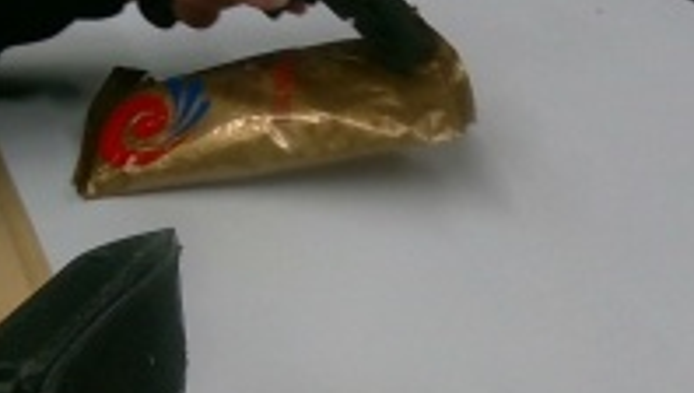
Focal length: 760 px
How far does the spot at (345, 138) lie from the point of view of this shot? Close to 0.377 m.
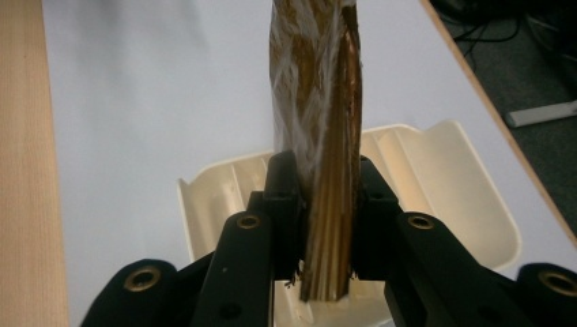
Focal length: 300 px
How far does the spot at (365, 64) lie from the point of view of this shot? Close to 0.382 m.
